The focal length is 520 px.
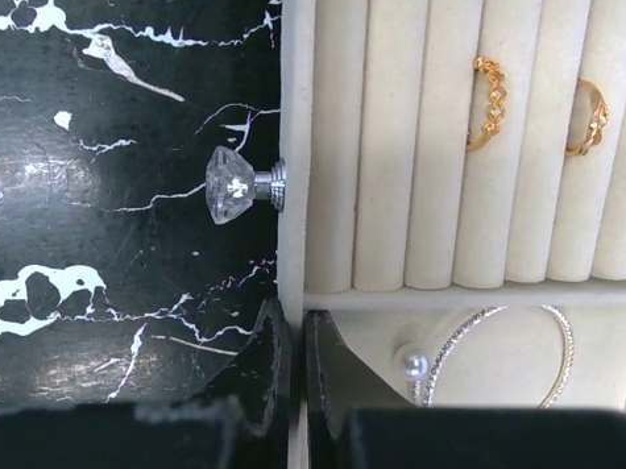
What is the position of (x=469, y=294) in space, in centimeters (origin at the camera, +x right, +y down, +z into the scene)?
(4.4, 1.7, 14.6)

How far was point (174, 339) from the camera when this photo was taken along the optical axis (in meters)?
0.200

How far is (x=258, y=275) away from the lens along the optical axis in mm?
204

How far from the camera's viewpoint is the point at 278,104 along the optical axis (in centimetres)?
18.9

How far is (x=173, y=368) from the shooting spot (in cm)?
20.3

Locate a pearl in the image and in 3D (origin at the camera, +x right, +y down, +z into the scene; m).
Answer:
(411, 362), at (0.030, 0.039, 0.157)

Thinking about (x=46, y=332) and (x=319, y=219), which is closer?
(x=319, y=219)

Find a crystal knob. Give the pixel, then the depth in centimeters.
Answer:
(233, 183), 12.6 centimeters

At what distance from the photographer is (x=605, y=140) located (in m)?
0.145

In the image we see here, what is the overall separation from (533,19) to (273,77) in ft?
0.288

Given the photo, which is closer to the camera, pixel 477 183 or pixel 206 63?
pixel 477 183

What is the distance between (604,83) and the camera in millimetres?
144

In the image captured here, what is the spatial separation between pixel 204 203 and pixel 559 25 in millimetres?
125

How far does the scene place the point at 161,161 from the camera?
0.594ft

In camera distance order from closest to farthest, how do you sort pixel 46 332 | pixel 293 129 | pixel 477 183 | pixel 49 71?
pixel 293 129
pixel 477 183
pixel 49 71
pixel 46 332

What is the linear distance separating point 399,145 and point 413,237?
0.026 metres

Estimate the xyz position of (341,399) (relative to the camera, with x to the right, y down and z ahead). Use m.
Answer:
(0.004, 0.025, 0.079)

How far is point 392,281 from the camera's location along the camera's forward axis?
144 mm

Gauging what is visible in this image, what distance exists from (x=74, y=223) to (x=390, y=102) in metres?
0.116
